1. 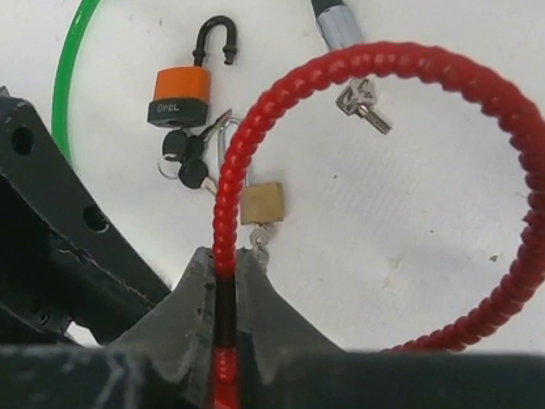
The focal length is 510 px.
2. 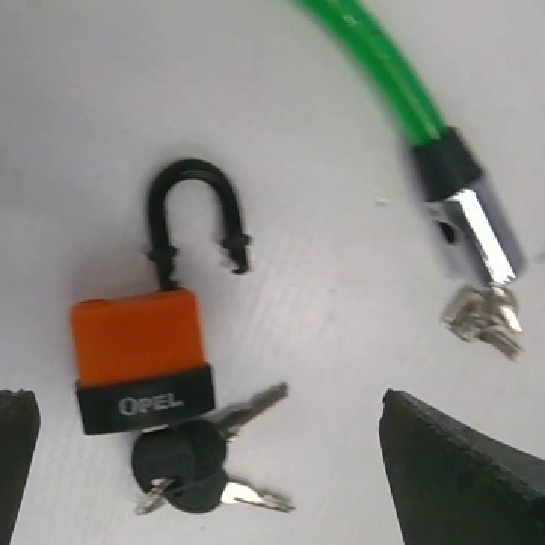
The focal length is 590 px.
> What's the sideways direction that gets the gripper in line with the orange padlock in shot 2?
left
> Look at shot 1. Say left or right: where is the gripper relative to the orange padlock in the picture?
right
